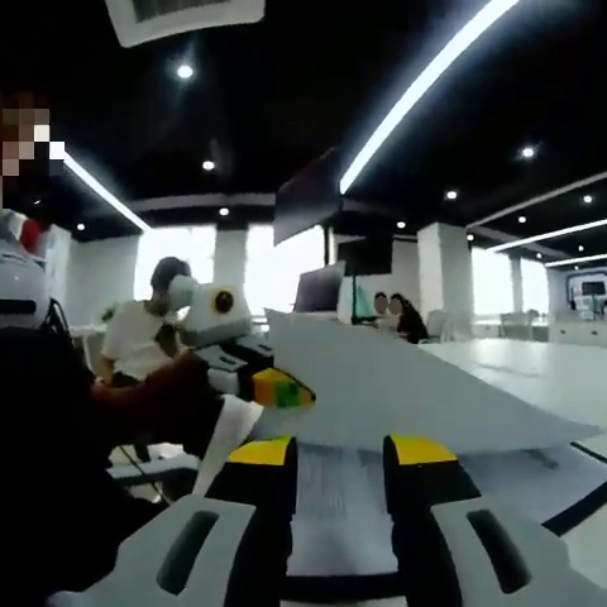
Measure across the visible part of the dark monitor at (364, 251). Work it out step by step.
Physical size ≈ 31.9 cm
Endpoints: (364, 239), (364, 275)
Apparent size = 275 - 239 = 36 px
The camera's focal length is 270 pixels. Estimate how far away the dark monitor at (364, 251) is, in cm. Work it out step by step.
Depth = focal length × physical size / apparent size = 270 × 31.9 / 36 = 239.2 cm
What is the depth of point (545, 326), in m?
2.354
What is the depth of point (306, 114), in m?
2.177
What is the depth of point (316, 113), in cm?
215.8
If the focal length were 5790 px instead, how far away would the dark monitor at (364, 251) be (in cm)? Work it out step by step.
Depth = focal length × physical size / apparent size = 5790 × 31.9 / 36 = 5130.6 cm
